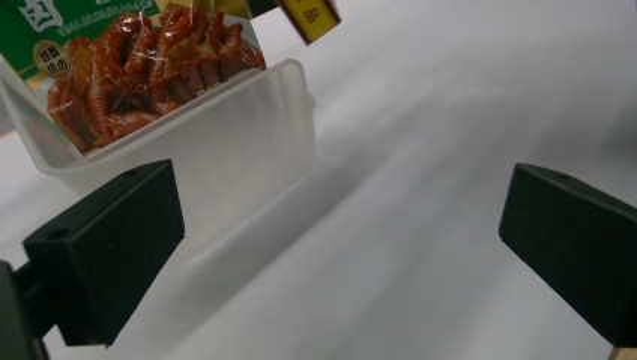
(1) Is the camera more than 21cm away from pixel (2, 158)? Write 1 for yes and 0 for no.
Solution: 1
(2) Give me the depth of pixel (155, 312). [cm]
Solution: Looks like 18.0cm.
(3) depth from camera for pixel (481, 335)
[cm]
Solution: 14.9cm.
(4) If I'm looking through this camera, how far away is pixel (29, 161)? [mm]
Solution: I'd say 309mm.
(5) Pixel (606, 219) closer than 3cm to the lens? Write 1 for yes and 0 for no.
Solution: 0
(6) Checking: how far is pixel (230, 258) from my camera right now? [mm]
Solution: About 198mm.
